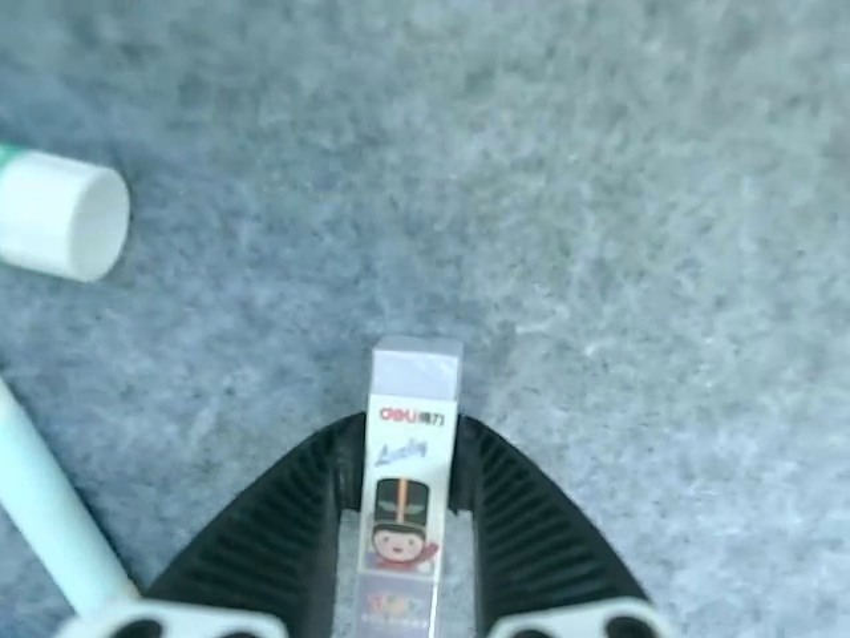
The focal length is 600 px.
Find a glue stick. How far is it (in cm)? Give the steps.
Location: (60, 213)
Edge pixels: (47, 273), (69, 158)
Size in the image = √((69 - 47)² + (273 - 158)²) = 117 px
Actual size ≈ 2.0 cm
Depth = focal length × actual size / size in the image = 600 × 2.0 / 117 = 10.3 cm
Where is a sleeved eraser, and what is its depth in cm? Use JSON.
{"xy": [413, 386], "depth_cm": 10.7}
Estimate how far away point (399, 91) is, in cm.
10.7
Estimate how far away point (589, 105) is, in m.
0.107
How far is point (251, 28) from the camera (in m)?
0.104
